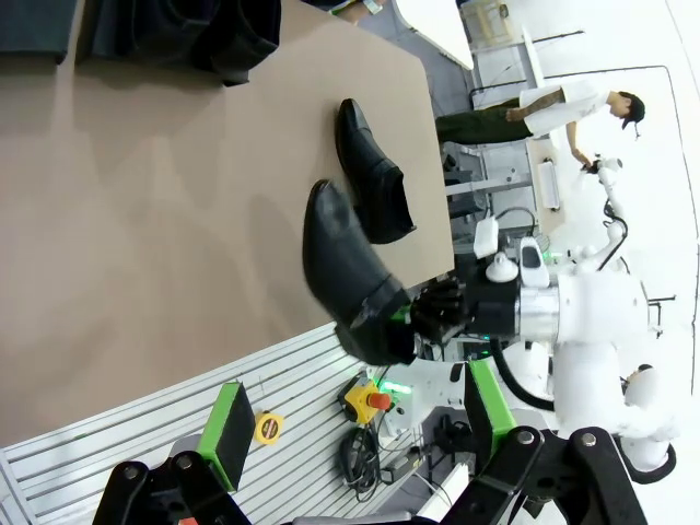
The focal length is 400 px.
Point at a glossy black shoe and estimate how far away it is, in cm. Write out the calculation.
Location: (375, 177)
Opposite edges: (348, 98), (395, 240)
Span in pixels = sqrt((395 - 348)^2 + (240 - 98)^2) = 150 px
Actual span ≈ 27.1 cm
Depth = focal length * actual span / span in pixels = 400 * 27.1 / 150 = 72.3 cm
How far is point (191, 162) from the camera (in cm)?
46.3
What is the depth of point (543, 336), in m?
0.456
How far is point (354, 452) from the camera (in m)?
0.852
